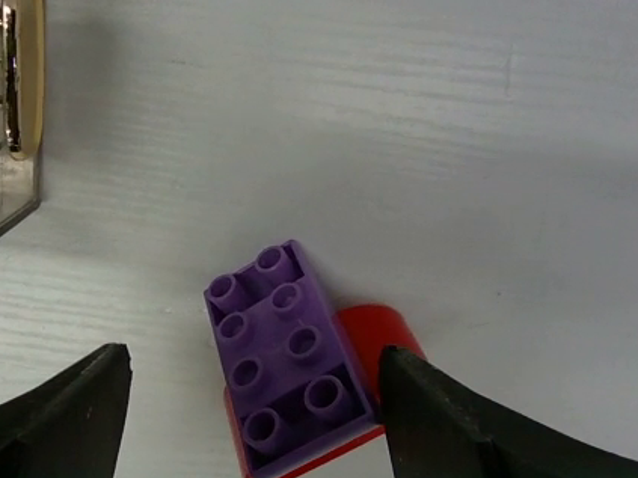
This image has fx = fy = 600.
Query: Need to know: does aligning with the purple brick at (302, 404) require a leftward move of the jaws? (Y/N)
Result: N.
